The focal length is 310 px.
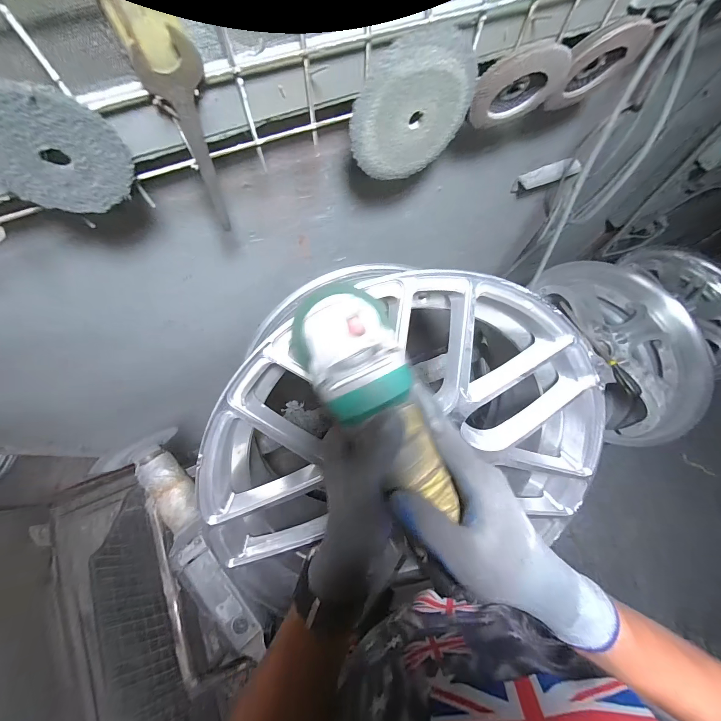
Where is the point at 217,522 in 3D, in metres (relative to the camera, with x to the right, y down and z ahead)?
(-0.165, 0.186, 0.359)

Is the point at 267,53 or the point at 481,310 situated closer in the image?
the point at 267,53

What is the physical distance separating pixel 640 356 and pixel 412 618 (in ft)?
3.090

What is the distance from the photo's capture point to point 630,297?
838mm

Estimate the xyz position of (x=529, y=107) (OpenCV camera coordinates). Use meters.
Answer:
(0.188, -0.280, 0.348)

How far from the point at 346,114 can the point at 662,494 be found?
1642 mm

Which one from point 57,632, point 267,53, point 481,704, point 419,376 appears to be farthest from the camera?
point 57,632

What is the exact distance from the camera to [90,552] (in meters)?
1.122

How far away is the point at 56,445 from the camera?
69.1cm

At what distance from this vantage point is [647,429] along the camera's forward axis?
0.754 meters

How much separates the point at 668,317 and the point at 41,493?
2.099 metres

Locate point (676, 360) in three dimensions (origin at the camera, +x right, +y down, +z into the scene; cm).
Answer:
(80.6, 0.1, 80.0)

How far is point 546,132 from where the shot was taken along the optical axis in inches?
18.98

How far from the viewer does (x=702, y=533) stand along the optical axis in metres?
1.126

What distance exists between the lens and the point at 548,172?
0.544 metres

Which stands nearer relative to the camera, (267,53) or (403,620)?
(267,53)

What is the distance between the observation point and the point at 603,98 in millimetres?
441

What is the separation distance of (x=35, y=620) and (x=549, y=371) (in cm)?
171.9

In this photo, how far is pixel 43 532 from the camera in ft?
3.613

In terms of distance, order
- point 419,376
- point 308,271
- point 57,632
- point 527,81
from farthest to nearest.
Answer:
1. point 57,632
2. point 419,376
3. point 308,271
4. point 527,81

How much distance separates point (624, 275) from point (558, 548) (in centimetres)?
95.5
